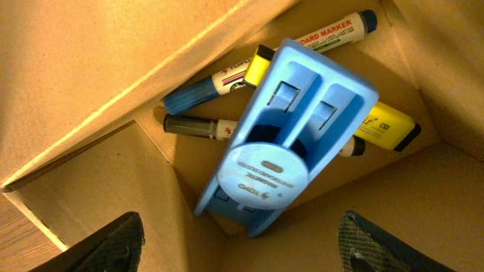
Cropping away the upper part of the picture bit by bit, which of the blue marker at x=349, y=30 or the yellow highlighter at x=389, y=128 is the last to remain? the yellow highlighter
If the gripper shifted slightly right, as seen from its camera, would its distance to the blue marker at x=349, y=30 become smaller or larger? smaller
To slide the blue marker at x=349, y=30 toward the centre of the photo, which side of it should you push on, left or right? right
